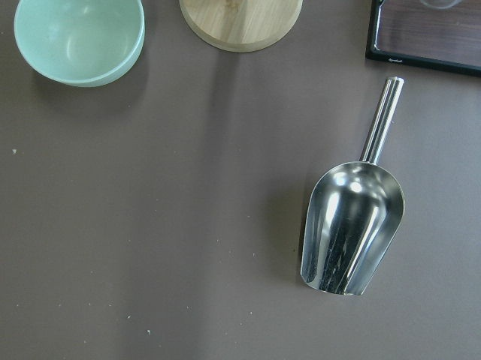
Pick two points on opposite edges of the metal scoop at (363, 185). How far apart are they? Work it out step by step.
Physical span ≈ 8.3 cm
Opposite edges: (329, 170), (403, 203)
Apparent span = √((403 − 329)² + (203 − 170)²) = 81 px
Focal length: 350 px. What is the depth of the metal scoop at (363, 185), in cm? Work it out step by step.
Distance = focal length × physical span / apparent span = 350 × 8.3 / 81 = 35.9 cm
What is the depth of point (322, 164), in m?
0.40
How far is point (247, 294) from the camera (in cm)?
38.5
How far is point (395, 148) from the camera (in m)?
0.41
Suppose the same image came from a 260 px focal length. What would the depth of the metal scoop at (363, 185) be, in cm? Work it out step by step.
Distance = focal length × physical span / apparent span = 260 × 8.3 / 81 = 26.6 cm
